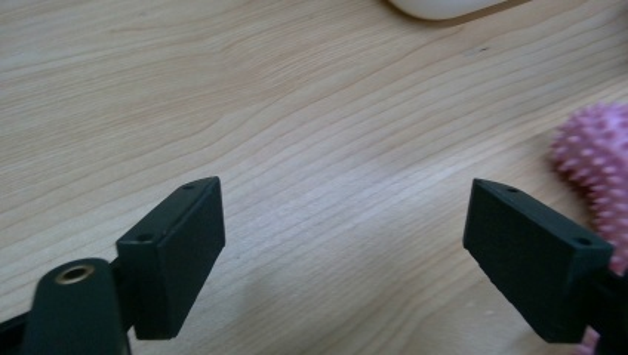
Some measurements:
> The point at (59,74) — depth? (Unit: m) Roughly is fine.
approx. 0.17 m
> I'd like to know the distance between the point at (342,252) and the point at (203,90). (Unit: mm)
approx. 110 mm
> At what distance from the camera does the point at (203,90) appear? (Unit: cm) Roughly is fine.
approx. 17 cm
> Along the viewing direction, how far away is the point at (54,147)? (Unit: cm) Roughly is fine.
approx. 15 cm
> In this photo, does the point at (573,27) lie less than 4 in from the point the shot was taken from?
no
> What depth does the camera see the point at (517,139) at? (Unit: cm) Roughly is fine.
approx. 16 cm
